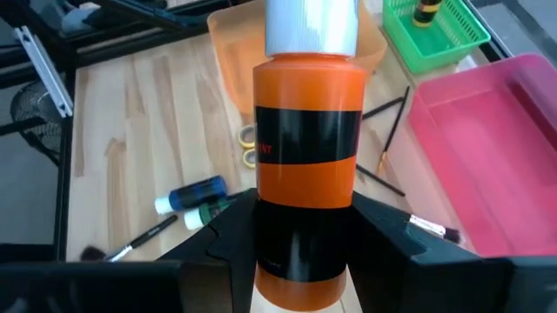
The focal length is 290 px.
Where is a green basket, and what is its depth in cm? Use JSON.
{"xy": [428, 40], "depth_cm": 49.8}
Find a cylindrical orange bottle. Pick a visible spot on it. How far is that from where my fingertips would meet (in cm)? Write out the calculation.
Where the fingertips would meet: at (304, 202), depth: about 10.9 cm
Cylindrical orange bottle: at (308, 83), depth: about 7.4 cm
Ahead = object depth - fingertip depth = 7.4 - 10.9 = -3.5 cm
Right of the fingertips: about -0.2 cm
Down from the fingertips: about -3.7 cm
Straight-line distance = sqrt(ahead^2 + right^2 + down^2) = sqrt((-3.5)^2 + (-0.2)^2 + (-3.7)^2) = 5.1 cm
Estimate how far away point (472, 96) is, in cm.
45.0
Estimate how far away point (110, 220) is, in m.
0.426
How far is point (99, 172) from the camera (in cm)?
46.0
